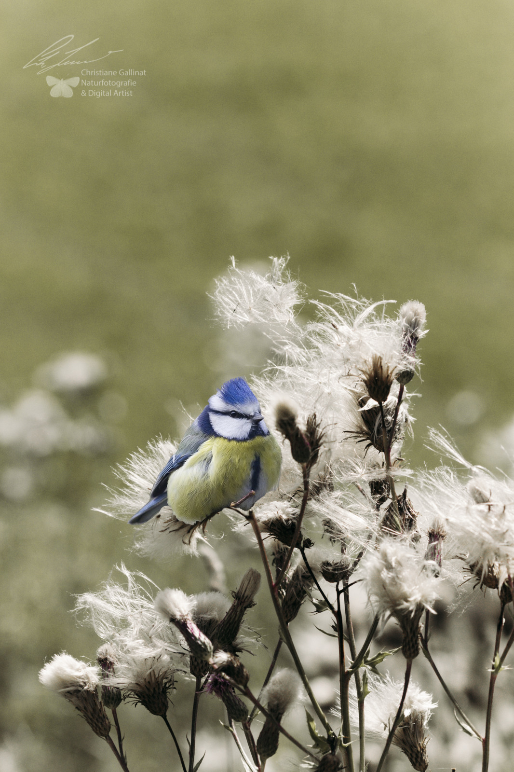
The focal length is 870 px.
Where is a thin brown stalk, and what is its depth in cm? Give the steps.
Location: (285, 627)
Endpoints: (248, 514), (328, 737)
Size in the image = √((328 − 248)² + (737 − 514)²) = 237 px
Actual size ≈ 12.3 cm
Depth = focal length × actual size ÷ size in the image = 870 × 12.3 ÷ 237 = 45.2 cm
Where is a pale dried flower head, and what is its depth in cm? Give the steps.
Location: (399, 587)
Endpoints: (386, 538), (417, 655)
Size in the image = √((417 − 386)² + (655 − 538)²) = 121 px
Actual size ≈ 6.1 cm
Depth = focal length × actual size ÷ size in the image = 870 × 6.1 ÷ 121 = 43.9 cm
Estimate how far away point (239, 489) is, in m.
0.455
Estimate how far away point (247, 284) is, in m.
0.553
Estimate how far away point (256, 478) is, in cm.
45.4
